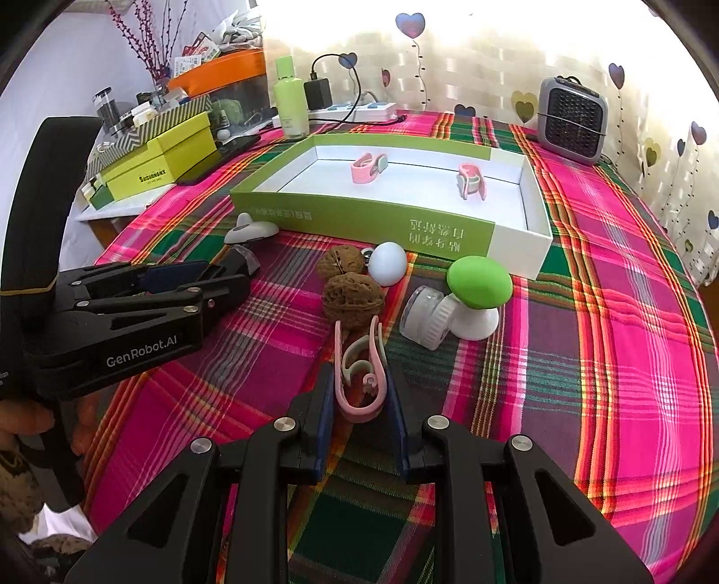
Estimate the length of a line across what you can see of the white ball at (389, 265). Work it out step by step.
Actual size ~ 2.2 cm
Edge pixels: (373, 250), (402, 277)
Size in the image = sqrt((402 - 373)**2 + (277 - 250)**2) = 40 px
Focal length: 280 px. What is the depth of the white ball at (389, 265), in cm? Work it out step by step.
Distance = focal length * actual size / size in the image = 280 * 2.2 / 40 = 15.4 cm
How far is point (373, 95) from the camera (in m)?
0.48
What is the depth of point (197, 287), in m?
0.13
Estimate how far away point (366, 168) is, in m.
0.24
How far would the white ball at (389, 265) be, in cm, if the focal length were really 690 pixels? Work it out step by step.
Distance = focal length * actual size / size in the image = 690 * 2.2 / 40 = 38.0 cm
